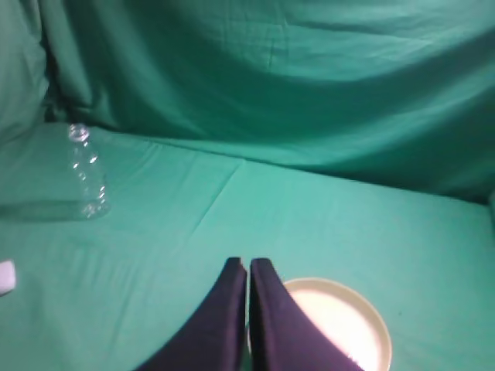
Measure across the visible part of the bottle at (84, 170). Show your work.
True size ≈ 5.8 cm
Edge pixels: (74, 172), (101, 168)
Apparent size = √((101 - 74)² + (172 - 168)²) = 27 px
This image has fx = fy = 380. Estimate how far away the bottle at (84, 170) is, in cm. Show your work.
Depth = focal length · true size / apparent size = 380 · 5.8 / 27 = 81.6 cm
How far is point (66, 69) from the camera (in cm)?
94.6
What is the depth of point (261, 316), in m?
0.082
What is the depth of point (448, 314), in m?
0.545
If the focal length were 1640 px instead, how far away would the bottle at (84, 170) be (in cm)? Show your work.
Depth = focal length · true size / apparent size = 1640 · 5.8 / 27 = 352.3 cm
